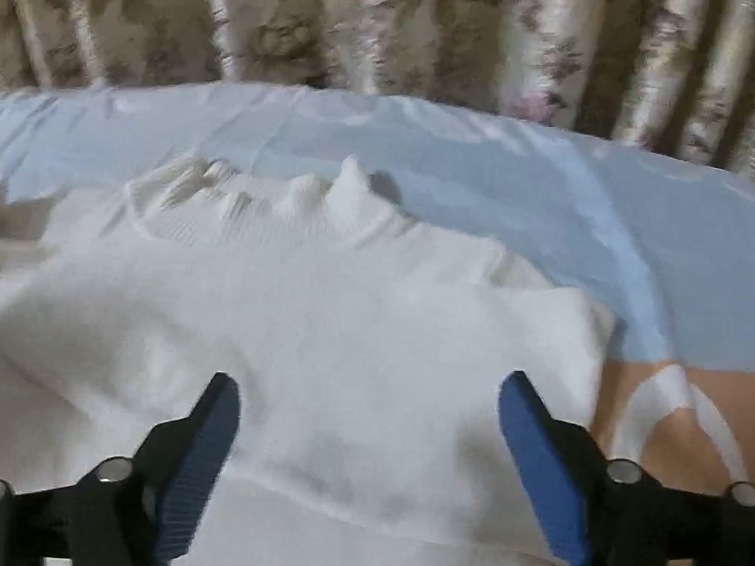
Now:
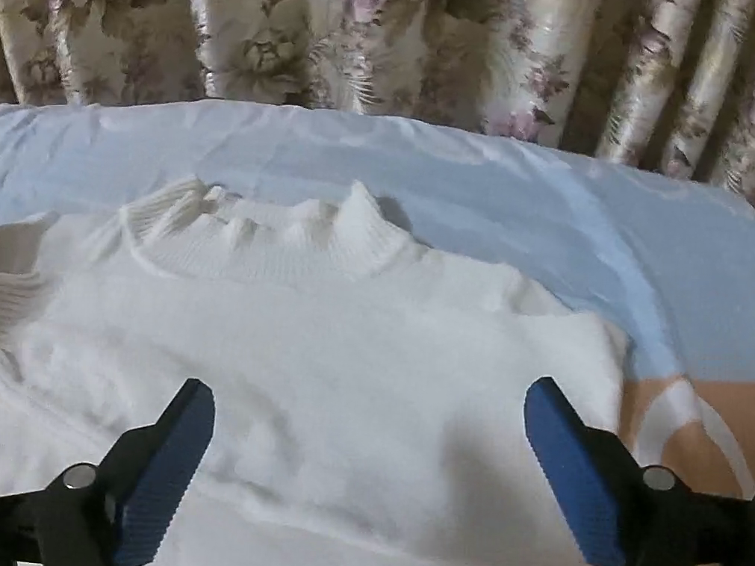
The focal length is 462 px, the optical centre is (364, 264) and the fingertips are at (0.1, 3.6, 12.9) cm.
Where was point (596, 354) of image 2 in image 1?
[576, 329]
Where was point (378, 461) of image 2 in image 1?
[358, 429]
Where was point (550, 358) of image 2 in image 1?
[529, 330]
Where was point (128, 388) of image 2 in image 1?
[125, 351]
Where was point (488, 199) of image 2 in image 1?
[487, 177]
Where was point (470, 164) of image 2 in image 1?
[471, 142]
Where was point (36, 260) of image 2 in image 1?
[45, 231]
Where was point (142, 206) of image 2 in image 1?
[146, 181]
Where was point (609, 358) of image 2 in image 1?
[590, 334]
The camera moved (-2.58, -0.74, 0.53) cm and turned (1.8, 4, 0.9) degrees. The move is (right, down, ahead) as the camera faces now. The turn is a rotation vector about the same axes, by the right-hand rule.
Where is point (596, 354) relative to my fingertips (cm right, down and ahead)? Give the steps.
Same point in image 1: (576, 329)
Lens distortion: too large to triangulate
Depth ≈ 20.7 cm
Right of the camera ≈ 11.6 cm
Down from the camera ≈ 4.5 cm
From the fingertips = (right, down, depth) − fingertips = (11.6, 4.5, 20.7) − (0.1, 3.6, 12.9) = (11.5, 0.9, 7.8) cm
Between the fingers? no
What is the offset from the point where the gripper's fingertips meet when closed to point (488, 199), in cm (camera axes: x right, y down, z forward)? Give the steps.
Same point in image 1: (487, 177)
Lens distortion: small
With the camera's turn undone = (487, 177) rotated by (-1.8, -4, -0.9) degrees = (451, 192)
Shift in x = 451 − 488 = -37 px
Pixels from centre = 451 − 364 = 87 px
Depth = (focal length × move right − pixels from centre × move ahead) / shift = (462 × (-2.58) − 87 × 0.53) / (-37) = (-1191.96 − 46.11) / (-37) = -1238.07 / (-37) = 33.5 cm
Right of the camera ≈ 9.3 cm
Down from the camera ≈ -4.9 cm
From the fingertips = (right, down, depth) − fingertips = (9.3, -4.9, 33.5) − (0.1, 3.6, 12.9) = (9.2, -8.5, 20.6) cm
Between the fingers? no
